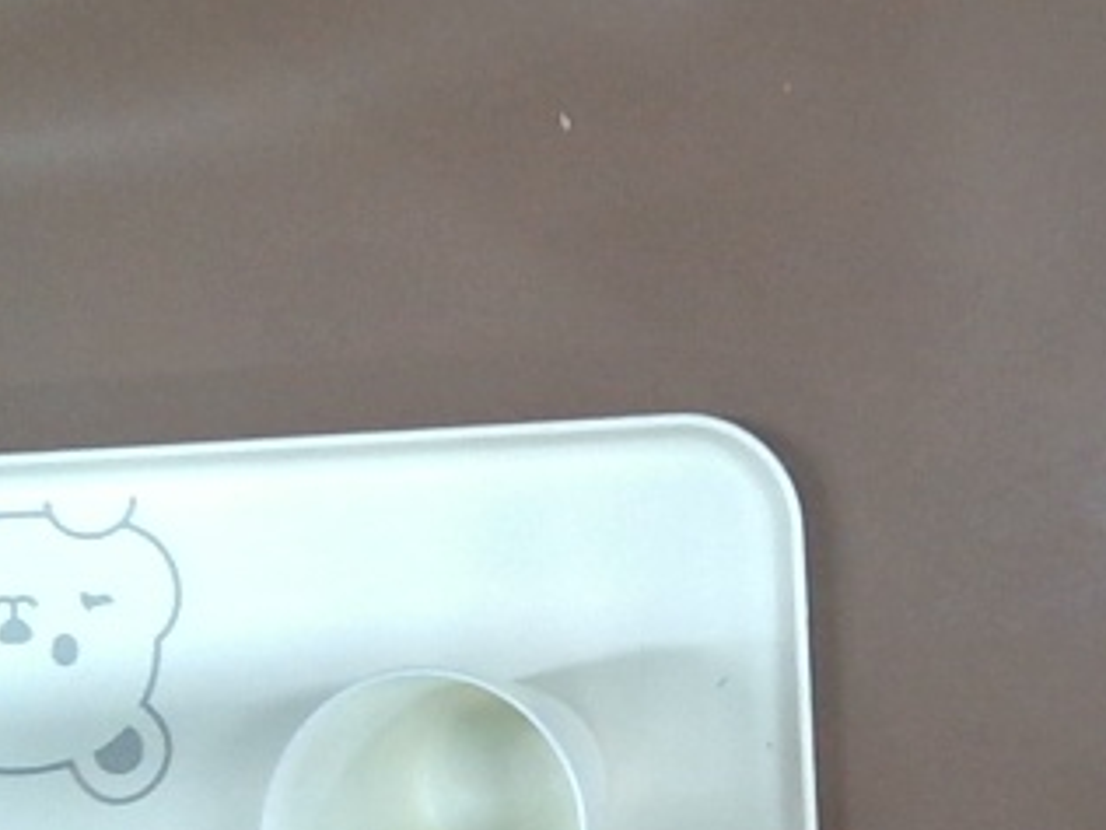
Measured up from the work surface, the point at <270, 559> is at 0.0 cm.
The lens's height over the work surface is 38.6 cm.
